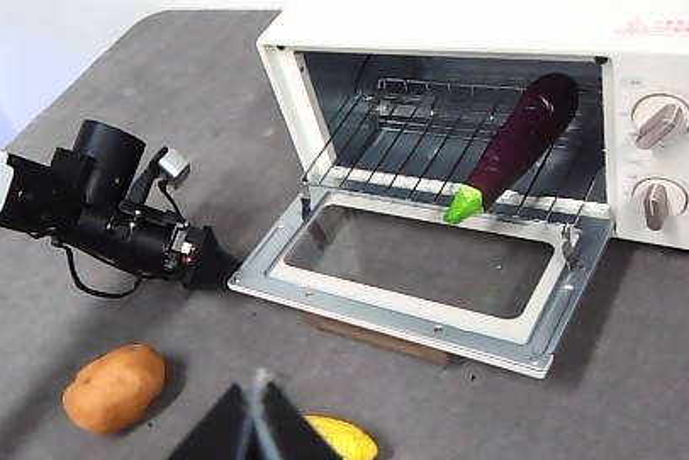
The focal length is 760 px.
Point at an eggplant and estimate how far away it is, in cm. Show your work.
Position in the image: (518, 141)
Edges: (491, 138), (532, 165)
Apparent size = √((532 − 491)² + (165 − 138)²) = 49 px
True size ≈ 3.9 cm
Distance from the camera = focal length × true size ÷ apparent size = 760 × 3.9 ÷ 49 = 60.5 cm
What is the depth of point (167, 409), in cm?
68.0
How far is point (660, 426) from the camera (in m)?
0.53
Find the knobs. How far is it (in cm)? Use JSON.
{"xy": [660, 121], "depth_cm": 51.0}
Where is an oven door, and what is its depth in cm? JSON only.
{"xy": [421, 274], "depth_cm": 69.7}
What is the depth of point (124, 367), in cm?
65.9
